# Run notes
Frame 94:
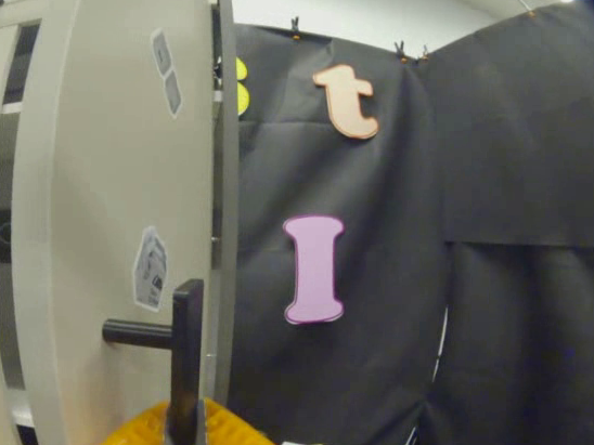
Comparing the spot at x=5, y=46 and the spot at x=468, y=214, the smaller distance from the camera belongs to the spot at x=5, y=46.
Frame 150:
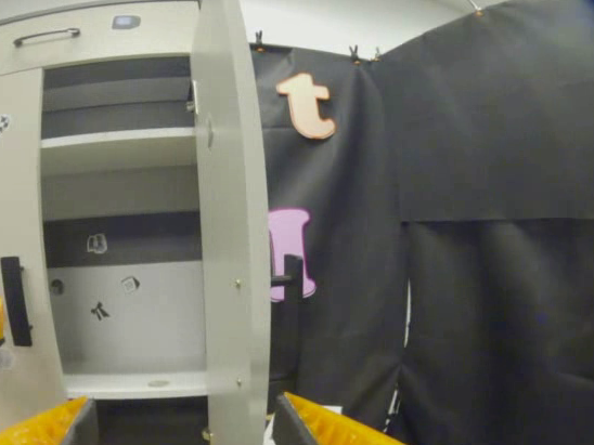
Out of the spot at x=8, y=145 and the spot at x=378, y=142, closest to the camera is the spot at x=8, y=145.
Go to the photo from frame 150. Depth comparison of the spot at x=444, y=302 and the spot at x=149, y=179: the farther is the spot at x=444, y=302.
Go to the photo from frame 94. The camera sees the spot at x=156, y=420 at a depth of 10.1 cm.
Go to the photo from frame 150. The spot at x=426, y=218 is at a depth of 113.8 cm.
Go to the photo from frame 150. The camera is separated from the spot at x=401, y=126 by 120.7 cm.
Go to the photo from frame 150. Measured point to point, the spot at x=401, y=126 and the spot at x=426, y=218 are 37.9 cm apart.
